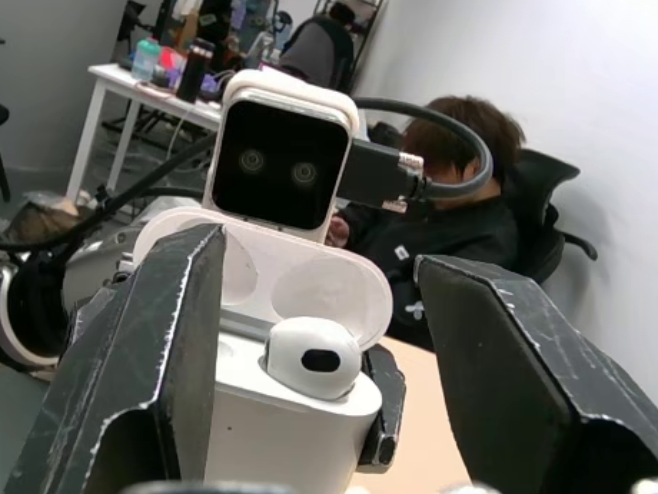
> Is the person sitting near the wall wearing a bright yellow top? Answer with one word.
No
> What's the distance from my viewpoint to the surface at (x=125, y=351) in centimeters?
approximately 6.0 centimetres
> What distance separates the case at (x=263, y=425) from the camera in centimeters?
approximately 12.5 centimetres
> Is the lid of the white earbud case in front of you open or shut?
The lid of the earbud case is open.
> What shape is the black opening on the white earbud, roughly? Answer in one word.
Oval
